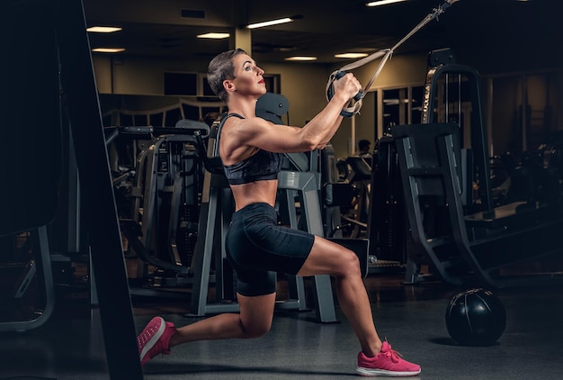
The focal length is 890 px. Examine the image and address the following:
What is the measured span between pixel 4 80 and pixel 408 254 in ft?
18.5

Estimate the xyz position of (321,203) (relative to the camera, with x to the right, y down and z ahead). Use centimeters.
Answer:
(31, 10, 684)

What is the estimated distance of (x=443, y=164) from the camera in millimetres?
6098

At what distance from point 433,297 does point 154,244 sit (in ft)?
7.56

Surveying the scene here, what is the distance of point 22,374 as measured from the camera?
147 inches

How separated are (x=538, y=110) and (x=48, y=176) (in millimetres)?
14769

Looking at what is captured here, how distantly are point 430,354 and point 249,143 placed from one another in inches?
56.1

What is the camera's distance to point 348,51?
61.2 ft

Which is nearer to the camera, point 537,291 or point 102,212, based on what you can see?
point 102,212

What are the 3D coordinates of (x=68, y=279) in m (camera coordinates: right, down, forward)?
(-1.67, 0.70, 7.02)

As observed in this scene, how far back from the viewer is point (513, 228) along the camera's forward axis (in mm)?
6598

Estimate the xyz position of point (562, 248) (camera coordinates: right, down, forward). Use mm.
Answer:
(2021, 417, 6426)

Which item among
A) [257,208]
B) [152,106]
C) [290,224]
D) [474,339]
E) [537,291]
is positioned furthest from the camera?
[152,106]

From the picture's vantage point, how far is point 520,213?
6.35 m

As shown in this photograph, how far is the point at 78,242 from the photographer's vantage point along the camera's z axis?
595cm

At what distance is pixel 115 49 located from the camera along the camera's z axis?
1805cm

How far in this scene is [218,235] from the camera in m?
5.27

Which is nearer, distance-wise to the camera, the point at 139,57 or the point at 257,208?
the point at 257,208

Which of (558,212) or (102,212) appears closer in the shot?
(102,212)

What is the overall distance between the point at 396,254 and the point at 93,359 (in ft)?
11.3

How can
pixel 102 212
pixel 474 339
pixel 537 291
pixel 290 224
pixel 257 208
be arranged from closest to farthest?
pixel 102 212, pixel 257 208, pixel 474 339, pixel 290 224, pixel 537 291

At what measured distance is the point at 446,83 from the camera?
271 inches

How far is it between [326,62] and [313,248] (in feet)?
58.2
